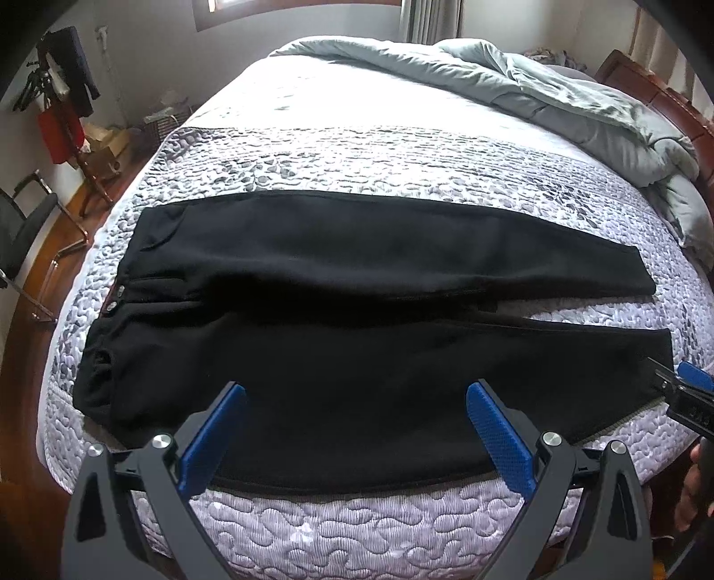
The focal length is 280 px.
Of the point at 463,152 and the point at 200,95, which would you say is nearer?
the point at 463,152

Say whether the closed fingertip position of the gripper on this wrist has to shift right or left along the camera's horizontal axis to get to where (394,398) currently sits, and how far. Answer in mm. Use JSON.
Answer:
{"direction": "right", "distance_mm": 33}

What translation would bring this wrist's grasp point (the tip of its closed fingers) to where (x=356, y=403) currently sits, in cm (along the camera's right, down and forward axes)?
(0.0, 5.1, 9.4)

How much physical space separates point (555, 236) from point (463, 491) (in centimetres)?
36.6

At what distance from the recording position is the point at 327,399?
0.736 ft

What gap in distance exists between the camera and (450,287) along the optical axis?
27.2 centimetres

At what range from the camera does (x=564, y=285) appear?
28.1 centimetres

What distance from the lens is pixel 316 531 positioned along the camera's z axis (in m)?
0.168

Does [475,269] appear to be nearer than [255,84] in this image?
Yes

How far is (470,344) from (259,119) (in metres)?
0.689

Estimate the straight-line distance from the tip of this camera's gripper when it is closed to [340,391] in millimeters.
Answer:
107

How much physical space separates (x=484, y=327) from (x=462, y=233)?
12.7 cm

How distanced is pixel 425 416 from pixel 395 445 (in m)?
0.037

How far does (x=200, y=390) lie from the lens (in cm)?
21.8

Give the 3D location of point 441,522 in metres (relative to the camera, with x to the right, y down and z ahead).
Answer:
(0.074, 0.191, 0.174)

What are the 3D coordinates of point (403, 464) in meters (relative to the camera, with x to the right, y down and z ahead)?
(0.039, 0.133, 0.197)

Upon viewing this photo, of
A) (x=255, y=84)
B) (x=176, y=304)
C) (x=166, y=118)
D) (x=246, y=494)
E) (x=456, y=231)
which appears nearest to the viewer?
(x=246, y=494)

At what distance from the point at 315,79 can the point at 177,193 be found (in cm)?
70.0

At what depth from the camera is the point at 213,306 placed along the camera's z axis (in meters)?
0.254

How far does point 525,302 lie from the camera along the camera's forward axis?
11.07 inches

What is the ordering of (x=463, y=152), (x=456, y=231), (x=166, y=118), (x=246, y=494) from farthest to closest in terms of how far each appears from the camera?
1. (x=166, y=118)
2. (x=463, y=152)
3. (x=456, y=231)
4. (x=246, y=494)

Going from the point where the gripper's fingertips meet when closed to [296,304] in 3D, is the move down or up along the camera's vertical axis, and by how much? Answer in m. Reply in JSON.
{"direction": "up", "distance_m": 0.034}

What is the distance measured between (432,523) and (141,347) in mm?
337

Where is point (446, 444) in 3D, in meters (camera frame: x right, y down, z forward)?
(0.077, 0.121, 0.205)

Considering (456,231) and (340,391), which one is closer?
(340,391)

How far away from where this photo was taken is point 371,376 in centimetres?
23.6

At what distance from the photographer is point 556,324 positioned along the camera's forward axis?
0.853ft
